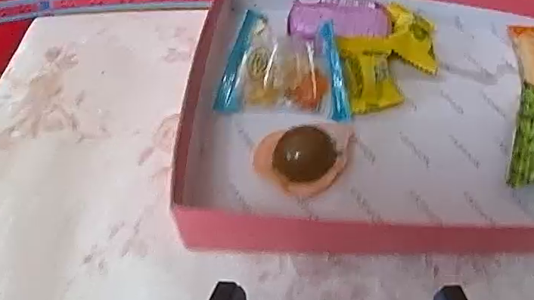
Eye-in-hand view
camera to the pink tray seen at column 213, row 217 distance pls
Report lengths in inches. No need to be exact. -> About 6 inches from the camera.
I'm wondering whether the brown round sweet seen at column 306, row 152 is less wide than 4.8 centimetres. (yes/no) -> Yes.
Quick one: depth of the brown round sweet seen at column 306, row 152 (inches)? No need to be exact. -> The depth is 8 inches.
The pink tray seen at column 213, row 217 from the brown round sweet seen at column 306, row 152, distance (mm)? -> About 55 millimetres apart.
